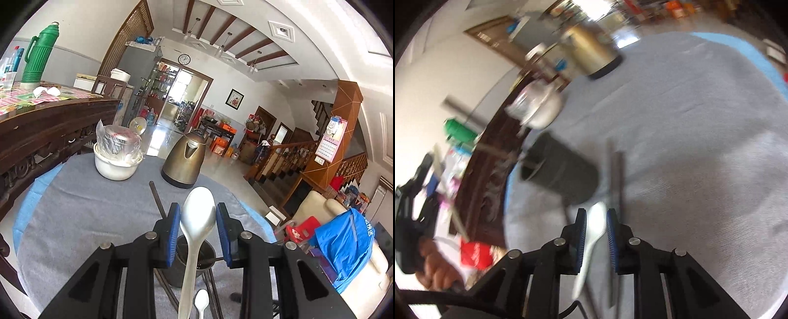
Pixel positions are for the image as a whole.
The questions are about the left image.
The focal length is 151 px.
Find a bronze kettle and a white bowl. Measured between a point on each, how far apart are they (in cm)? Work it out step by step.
Bronze kettle: at (185, 159), depth: about 57.2 cm
White bowl: at (115, 167), depth: about 41.9 cm
Gap in the image plane: about 21.2 cm
Depth gap = 57.2 - 41.9 = 15.3 cm
Total distance = sqrt(gap in the image plane^2 + depth gap^2) = sqrt(21.2^2 + 15.3^2) = 26.1 cm
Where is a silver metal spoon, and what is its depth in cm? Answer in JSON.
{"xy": [196, 220], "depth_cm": 11.8}
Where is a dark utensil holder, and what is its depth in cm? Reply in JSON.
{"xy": [173, 275], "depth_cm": 22.7}
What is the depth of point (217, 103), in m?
4.415
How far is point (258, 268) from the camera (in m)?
0.054
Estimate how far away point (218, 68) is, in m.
3.879
